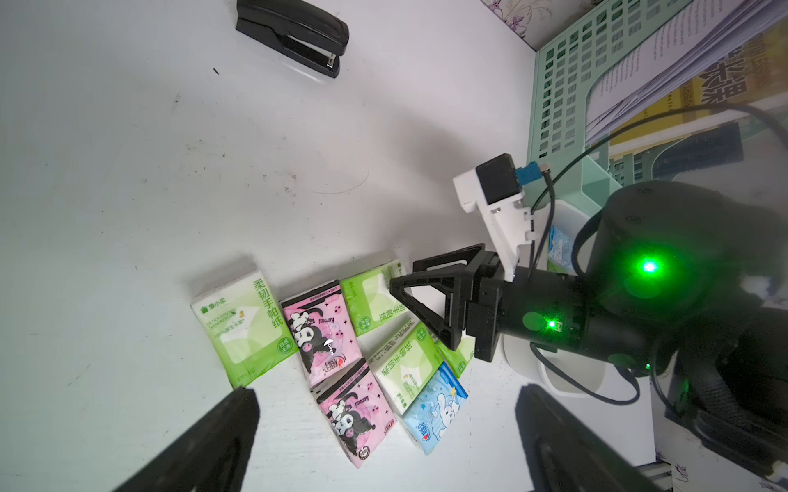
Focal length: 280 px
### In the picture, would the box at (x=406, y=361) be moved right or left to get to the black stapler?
left

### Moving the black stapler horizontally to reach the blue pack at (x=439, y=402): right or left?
right

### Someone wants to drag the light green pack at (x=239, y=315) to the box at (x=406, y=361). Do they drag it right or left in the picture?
right

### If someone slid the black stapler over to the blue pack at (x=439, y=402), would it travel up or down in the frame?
down

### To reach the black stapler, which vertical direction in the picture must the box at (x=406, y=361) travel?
up

